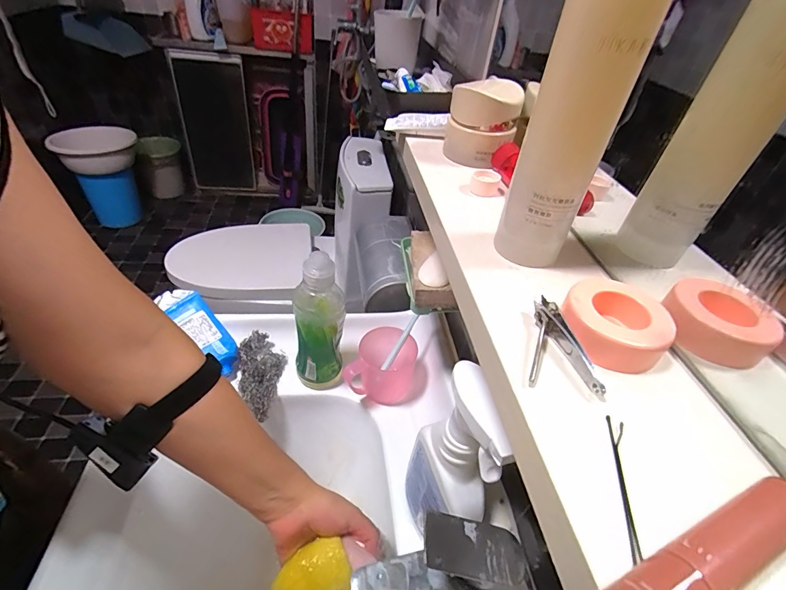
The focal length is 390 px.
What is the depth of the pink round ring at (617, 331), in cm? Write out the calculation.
Opposite edges: (568, 292), (662, 356)
Real span ≈ 5.9 cm
Span in the image = √((662 - 568)² + (356 - 292)²) = 114 px
Depth = focal length × real span / span in the image = 390 × 5.9 / 114 = 20.2 cm
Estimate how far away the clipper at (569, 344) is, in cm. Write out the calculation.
Opposite edges: (540, 295), (604, 401)
Real span ≈ 6.1 cm
Span in the image = √((604 - 540)² + (401 - 295)²) = 124 px
Depth = focal length × real span / span in the image = 390 × 6.1 / 124 = 19.2 cm
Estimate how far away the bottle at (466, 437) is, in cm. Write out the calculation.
Opposite edges: (489, 390), (416, 529)
Real span ≈ 15.8 cm
Span in the image = √((489 - 416)² + (529 - 390)²) = 157 px
Depth = focal length × real span / span in the image = 390 × 15.8 / 157 = 39.2 cm
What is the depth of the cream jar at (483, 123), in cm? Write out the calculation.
Opposite edges: (485, 79), (484, 168)
Real span ≈ 8.3 cm
Span in the image = √((485 - 484)² + (168 - 79)²) = 89 px
Depth = focal length × real span / span in the image = 390 × 8.3 / 89 = 36.4 cm
